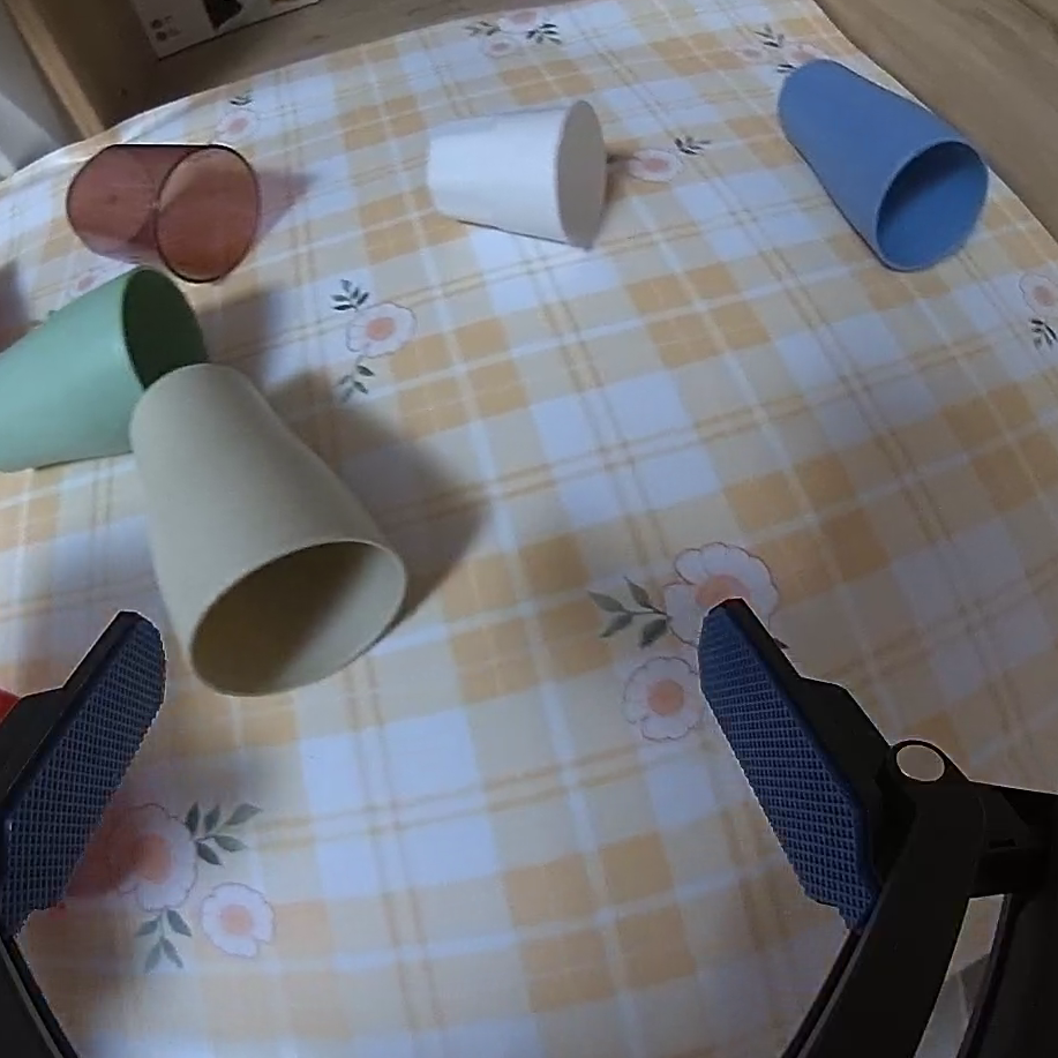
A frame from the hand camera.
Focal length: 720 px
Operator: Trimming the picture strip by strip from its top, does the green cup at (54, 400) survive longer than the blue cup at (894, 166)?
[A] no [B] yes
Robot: [B]
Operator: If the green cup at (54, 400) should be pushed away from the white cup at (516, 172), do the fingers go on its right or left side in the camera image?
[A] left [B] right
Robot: [B]
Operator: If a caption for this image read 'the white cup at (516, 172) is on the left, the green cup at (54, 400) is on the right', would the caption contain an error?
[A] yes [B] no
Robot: [A]
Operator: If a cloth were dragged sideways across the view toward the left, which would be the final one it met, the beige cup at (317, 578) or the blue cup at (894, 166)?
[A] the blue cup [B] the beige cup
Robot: [B]
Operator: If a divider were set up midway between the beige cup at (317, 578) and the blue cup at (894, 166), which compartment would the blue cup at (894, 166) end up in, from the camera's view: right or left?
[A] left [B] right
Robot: [B]
